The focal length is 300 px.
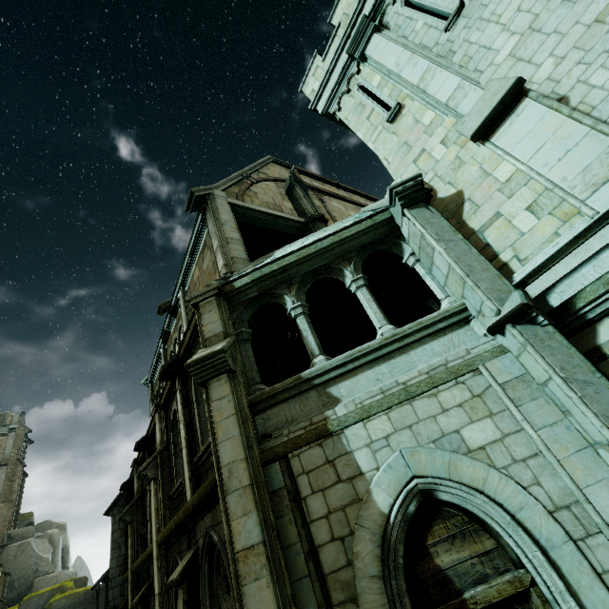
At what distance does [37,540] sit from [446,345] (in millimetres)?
55256

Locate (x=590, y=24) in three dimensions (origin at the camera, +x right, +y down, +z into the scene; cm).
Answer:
(422, -413, 449)

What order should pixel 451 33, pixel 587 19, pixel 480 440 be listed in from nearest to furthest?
pixel 480 440, pixel 587 19, pixel 451 33

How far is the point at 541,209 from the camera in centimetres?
472

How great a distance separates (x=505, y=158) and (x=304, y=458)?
18.5 ft

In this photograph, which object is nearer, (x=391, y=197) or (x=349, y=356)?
(x=349, y=356)

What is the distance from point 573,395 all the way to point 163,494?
914cm

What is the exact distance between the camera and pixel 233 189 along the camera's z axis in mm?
12336

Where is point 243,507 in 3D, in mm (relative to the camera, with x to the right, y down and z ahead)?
(-824, 2729, 4090)

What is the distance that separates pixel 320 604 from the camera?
3.58 meters

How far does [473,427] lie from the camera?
4191mm

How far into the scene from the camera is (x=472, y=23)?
621 cm

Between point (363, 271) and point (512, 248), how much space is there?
16.7 feet

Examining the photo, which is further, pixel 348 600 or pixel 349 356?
pixel 349 356

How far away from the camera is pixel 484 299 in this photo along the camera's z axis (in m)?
4.62

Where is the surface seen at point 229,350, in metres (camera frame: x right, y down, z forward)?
(-1.34, 0.83, 5.46)

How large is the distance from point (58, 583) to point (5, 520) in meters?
12.8

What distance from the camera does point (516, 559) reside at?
3.49 m

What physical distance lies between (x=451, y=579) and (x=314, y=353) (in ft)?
11.6

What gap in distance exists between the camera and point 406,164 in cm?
725

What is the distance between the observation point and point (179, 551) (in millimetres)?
6598

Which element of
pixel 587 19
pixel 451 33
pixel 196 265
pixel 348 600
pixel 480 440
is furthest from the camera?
pixel 196 265
